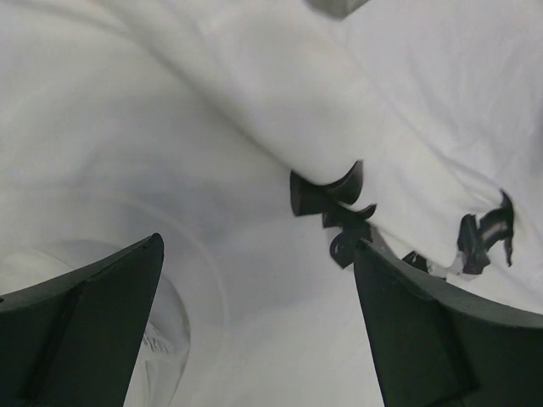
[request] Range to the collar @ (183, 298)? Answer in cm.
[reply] The depth is 19.7 centimetres.
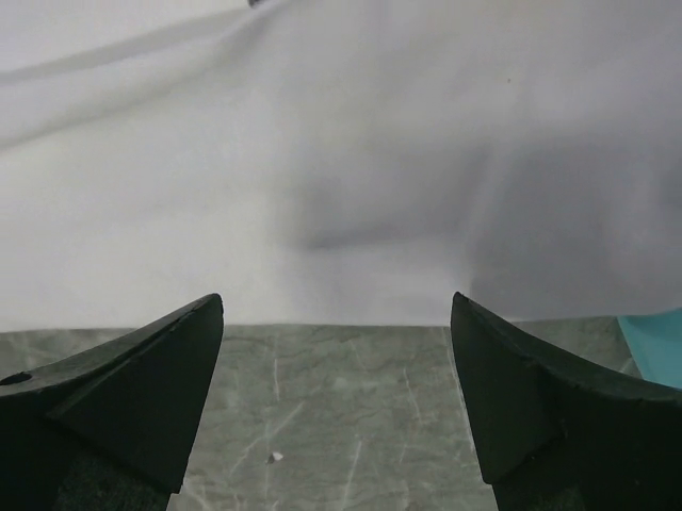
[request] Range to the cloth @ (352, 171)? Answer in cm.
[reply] The depth is 15.8 centimetres.
